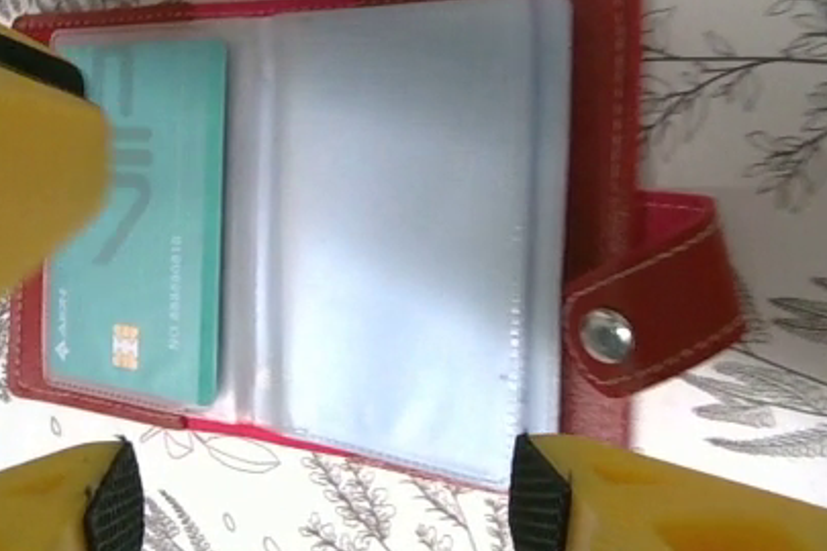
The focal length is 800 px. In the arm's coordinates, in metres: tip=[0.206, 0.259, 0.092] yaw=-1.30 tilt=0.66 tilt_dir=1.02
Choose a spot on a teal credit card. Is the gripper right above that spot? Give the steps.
Teal credit card: pixel (139, 215)
Where the gripper would land: (492, 361)
Offset right in the picture ~ -0.086 m
Offset up in the picture ~ 0.029 m
Picture right, in the arm's axes = (cos(yaw), sin(yaw)) = (cos(-1.30), sin(-1.30)) = (0.267, -0.964)
Picture up, in the arm's axes = (-sin(yaw), cos(yaw)) = (0.964, 0.267)
Move = offset right * picture right + offset up * picture up = -0.086 * (0.267, -0.964) + 0.029 * (0.964, 0.267) = (0.005, 0.091) m
Target = tip + move = (0.206, 0.259) + (0.005, 0.091) = (0.211, 0.350) m
Distance to move = sqrt(0.005**2 + 0.091**2) = 0.091 m
Lined up (within 0.02 m)? 0.091 >= 0.02, so no
